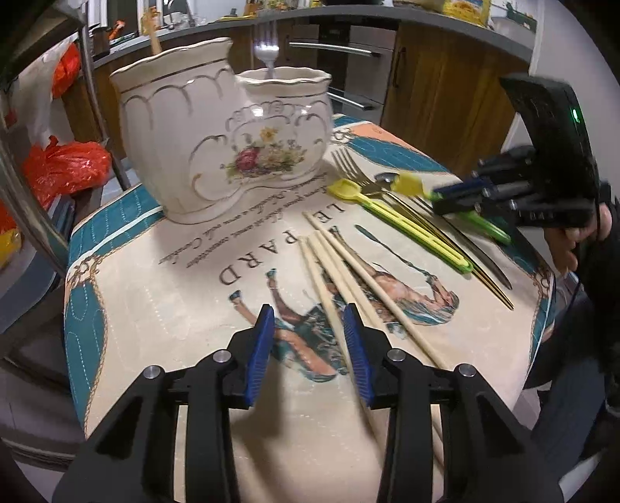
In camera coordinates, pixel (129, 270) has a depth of 0.144 metres.
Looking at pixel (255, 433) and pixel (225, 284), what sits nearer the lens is pixel (255, 433).
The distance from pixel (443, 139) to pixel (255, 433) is 0.762 metres.
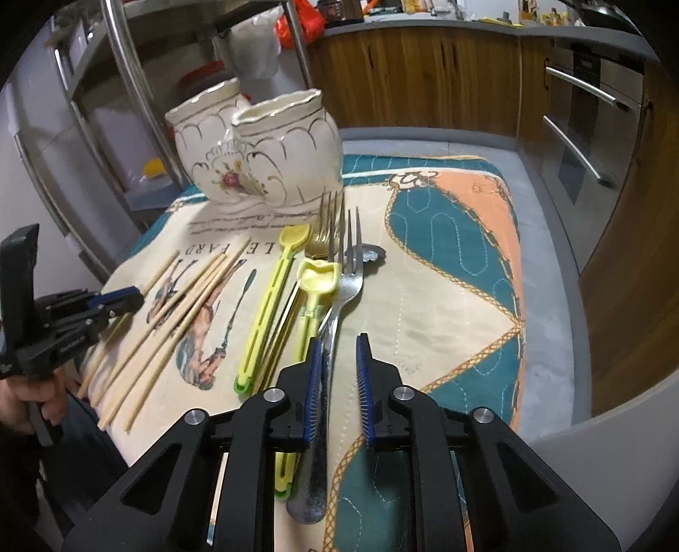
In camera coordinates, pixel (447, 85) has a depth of 1.050 metres.
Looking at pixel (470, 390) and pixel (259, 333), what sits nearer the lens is pixel (470, 390).
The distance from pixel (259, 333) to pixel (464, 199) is 0.190 metres.
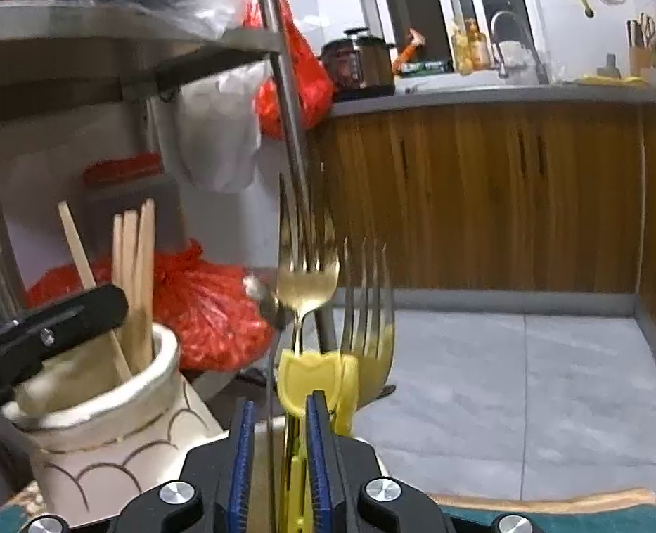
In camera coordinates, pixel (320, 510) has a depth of 0.071 metres.
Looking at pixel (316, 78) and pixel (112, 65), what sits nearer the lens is pixel (112, 65).
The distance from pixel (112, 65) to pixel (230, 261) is 0.667 metres.
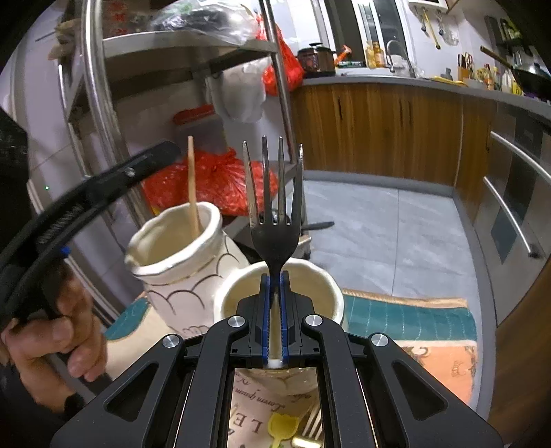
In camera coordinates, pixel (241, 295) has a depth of 0.143 metres.
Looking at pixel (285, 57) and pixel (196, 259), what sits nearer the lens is pixel (196, 259).
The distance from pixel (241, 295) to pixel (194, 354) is 0.081 metres.
